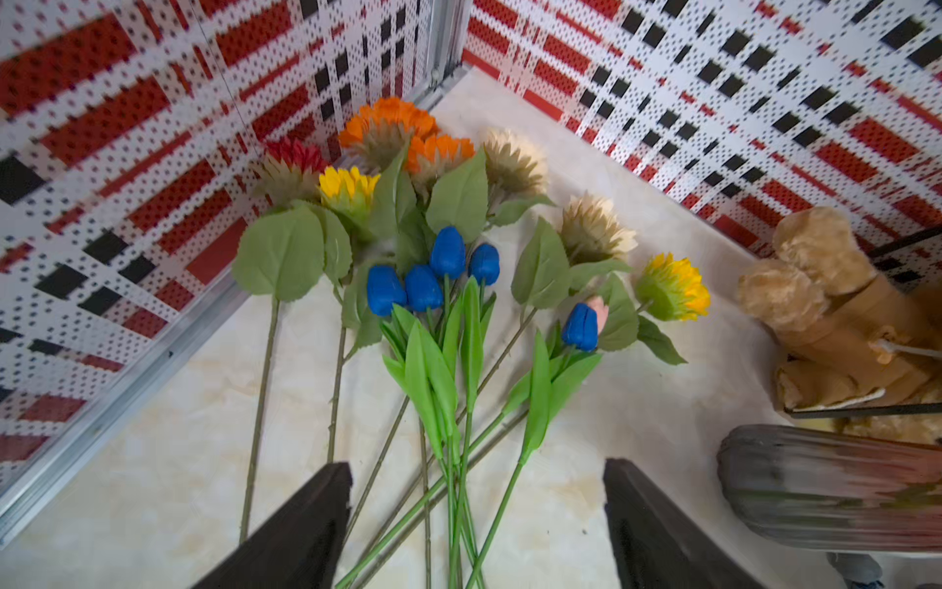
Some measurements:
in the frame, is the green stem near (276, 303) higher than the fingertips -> Yes.
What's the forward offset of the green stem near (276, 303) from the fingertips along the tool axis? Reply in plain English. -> The approach-axis offset between the TCP and the green stem near (276, 303) is 19.7 centimetres.
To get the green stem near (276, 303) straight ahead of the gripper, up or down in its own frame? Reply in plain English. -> In the gripper's frame, pointing straight at the green stem near (276, 303) requires the gripper to move down.
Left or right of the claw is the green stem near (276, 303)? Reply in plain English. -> The side of the gripper that the green stem near (276, 303) is on is the left.
